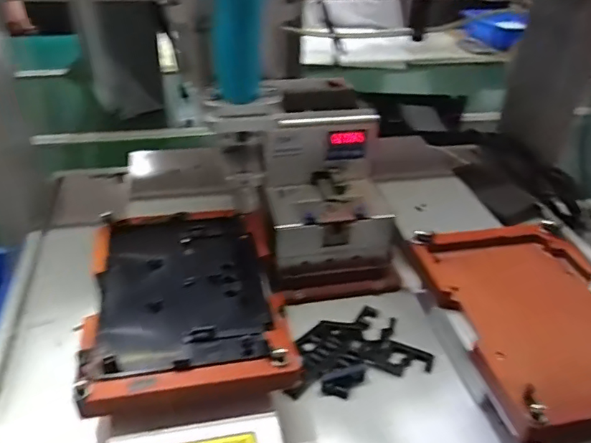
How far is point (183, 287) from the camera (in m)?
0.450
